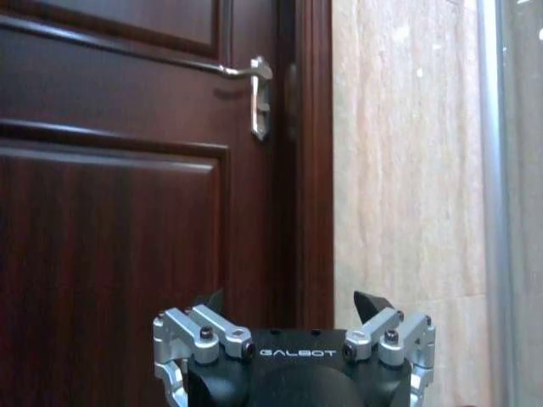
[INFO] pixel (489, 17) z distance from camera (centimetres): 79.1
[INFO] larger camera distance pixel (478, 60) or pixel (133, 247): pixel (478, 60)
[INFO] lens-to-pixel (282, 334) distance (centimetres): 13.7
